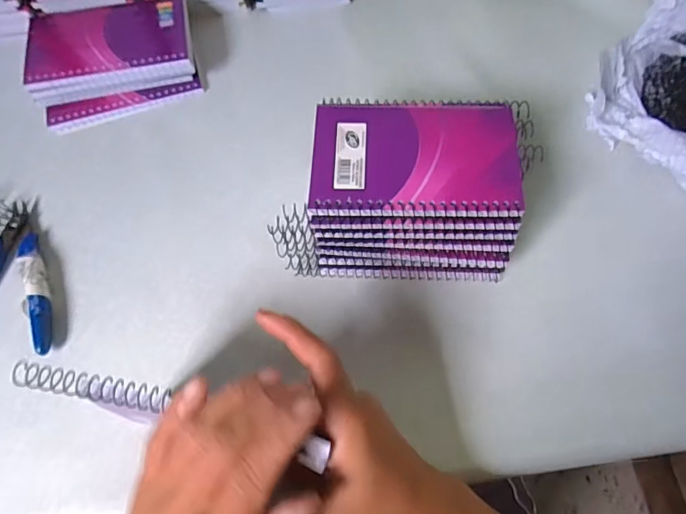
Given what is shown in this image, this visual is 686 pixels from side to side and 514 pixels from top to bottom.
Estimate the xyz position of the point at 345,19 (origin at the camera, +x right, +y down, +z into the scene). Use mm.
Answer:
(3, -230, 455)

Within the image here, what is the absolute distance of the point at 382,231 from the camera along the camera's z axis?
29.6 centimetres

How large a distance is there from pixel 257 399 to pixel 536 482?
1001mm

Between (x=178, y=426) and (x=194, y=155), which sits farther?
(x=194, y=155)

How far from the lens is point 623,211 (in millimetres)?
357

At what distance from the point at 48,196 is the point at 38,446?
188 mm

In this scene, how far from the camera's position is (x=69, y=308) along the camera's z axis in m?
0.351

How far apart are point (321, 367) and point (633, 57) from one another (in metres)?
0.387

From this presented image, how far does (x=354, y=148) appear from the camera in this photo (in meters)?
0.302

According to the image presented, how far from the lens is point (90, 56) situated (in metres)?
0.408

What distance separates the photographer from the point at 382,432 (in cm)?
24.3

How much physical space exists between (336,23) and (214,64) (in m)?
0.122

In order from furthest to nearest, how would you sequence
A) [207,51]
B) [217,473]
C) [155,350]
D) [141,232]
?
[207,51] > [141,232] > [155,350] > [217,473]

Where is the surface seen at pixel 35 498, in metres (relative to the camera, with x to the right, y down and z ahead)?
(-0.187, 0.148, 0.302)

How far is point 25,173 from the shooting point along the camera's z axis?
0.398 m

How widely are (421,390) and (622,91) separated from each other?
0.978 ft

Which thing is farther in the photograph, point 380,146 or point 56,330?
point 56,330

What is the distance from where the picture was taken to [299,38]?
0.450 metres

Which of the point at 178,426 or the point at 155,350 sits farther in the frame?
the point at 155,350

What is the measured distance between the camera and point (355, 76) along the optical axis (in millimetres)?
429

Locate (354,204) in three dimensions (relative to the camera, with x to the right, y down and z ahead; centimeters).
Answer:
(0.7, -3.2, 28.5)

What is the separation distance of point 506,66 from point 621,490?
0.994 metres

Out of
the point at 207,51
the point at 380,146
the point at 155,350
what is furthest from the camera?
the point at 207,51
